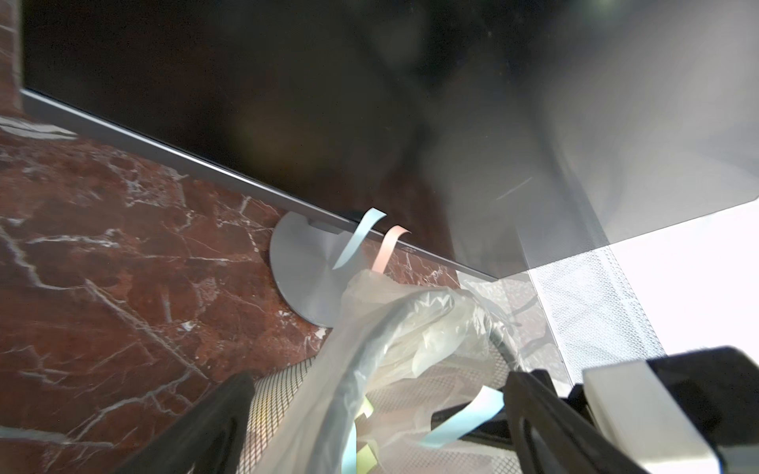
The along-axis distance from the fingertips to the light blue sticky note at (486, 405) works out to 4 cm.
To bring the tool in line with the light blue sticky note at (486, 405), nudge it right.
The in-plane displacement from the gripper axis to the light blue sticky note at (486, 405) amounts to 7 cm to the right and 8 cm down.
